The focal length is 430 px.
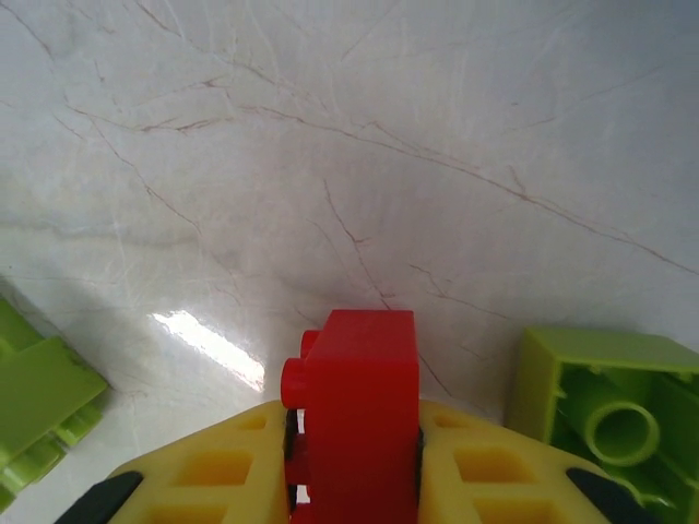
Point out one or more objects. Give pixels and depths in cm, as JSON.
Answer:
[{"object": "red brick", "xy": [360, 394], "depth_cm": 7.4}]

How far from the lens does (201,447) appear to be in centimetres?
7.0

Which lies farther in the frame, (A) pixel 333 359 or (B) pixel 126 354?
(B) pixel 126 354

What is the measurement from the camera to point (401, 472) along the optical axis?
7.6 cm

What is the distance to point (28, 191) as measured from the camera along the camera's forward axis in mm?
105

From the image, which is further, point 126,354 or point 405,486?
point 126,354

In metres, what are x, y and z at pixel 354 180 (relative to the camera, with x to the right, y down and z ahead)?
(0.002, -0.019, 0.099)

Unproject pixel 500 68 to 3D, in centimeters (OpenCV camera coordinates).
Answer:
(3.4, -4.3, 9.3)

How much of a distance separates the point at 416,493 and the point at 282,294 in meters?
0.052

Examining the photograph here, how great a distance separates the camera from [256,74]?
9.7cm

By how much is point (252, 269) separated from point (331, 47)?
0.177 ft

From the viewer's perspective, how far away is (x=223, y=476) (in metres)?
0.071

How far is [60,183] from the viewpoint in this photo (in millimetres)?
104

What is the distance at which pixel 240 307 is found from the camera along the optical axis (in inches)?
4.20

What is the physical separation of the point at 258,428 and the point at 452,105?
7.8 cm

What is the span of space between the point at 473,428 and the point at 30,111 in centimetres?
12.1

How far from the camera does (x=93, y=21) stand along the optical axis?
0.097m
